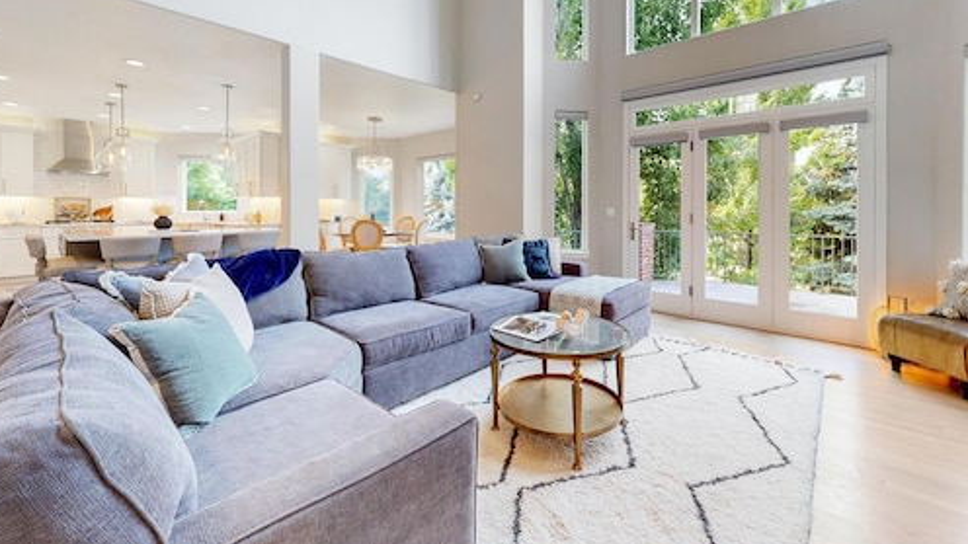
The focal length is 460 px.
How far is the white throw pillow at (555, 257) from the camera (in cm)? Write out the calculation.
Edge pixels: (552, 236), (558, 277)
Actual span ≈ 39.2 cm
Span in the image = √((558 − 552)² + (277 − 236)²) = 41 px
Depth = focal length × actual span ÷ span in the image = 460 × 39.2 ÷ 41 = 439.8 cm
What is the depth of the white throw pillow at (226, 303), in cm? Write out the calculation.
Edge pixels: (190, 279), (251, 349)
Actual span ≈ 40.9 cm
Span in the image = √((251 − 190)² + (349 − 279)²) = 93 px
Depth = focal length × actual span ÷ span in the image = 460 × 40.9 ÷ 93 = 202.3 cm
